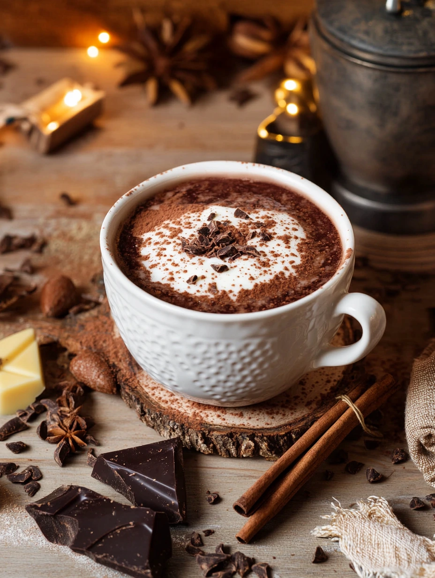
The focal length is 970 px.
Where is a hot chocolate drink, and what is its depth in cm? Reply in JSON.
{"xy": [228, 245], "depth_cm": 36.9}
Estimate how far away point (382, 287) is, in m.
0.469
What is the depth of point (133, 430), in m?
0.403
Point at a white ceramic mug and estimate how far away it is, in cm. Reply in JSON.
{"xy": [236, 336], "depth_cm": 34.8}
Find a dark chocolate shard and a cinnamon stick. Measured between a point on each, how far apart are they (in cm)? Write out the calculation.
Dark chocolate shard: at (147, 477), depth ≈ 36.6 cm
Cinnamon stick: at (315, 458), depth ≈ 37.8 cm
Gap in the image plane ≈ 6.5 cm
Depth gap = 37.8 - 36.6 = 1.2 cm
Distance = √(gap in the image plane² + depth gap²) = √(6.5² + 1.2²) = 6.6 cm
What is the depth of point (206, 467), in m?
0.387
